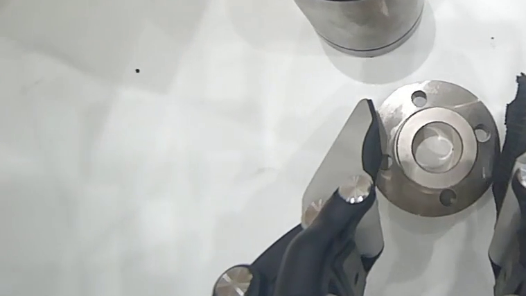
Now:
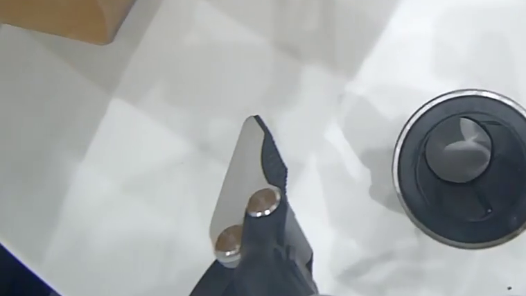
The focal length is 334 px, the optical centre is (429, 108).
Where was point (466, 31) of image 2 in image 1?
out of view
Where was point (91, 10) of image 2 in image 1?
out of view
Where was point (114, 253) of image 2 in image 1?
out of view
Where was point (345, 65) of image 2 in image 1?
out of view
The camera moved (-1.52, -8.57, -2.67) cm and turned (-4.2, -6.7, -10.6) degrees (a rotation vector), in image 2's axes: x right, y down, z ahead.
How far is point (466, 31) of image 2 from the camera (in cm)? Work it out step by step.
Same point in image 1: out of view, so can't triangulate
Estimated depth ≈ 18.0 cm
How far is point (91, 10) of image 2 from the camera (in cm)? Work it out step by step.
Same point in image 1: out of view, so can't triangulate
Estimated depth ≈ 16.7 cm
